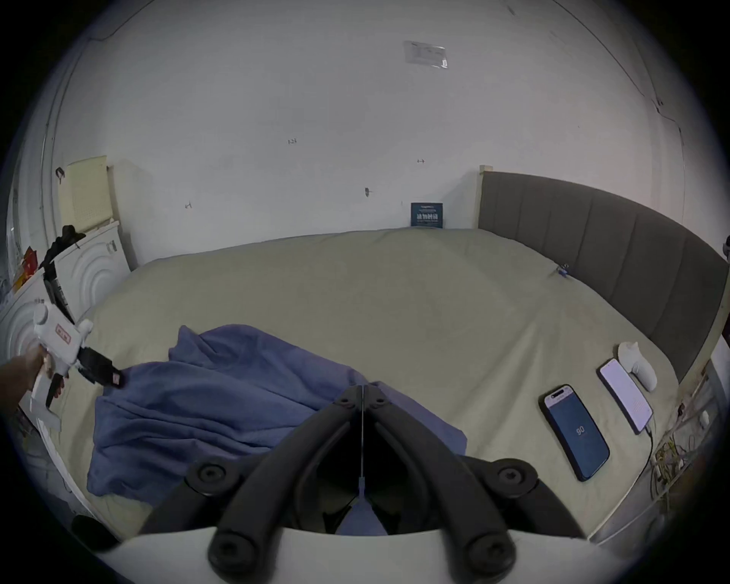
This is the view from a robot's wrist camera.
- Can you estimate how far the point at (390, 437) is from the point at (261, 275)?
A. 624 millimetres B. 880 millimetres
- A.
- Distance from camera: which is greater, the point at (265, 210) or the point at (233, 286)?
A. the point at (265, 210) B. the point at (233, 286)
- A.
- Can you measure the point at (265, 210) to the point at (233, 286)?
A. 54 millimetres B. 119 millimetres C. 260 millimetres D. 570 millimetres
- D.
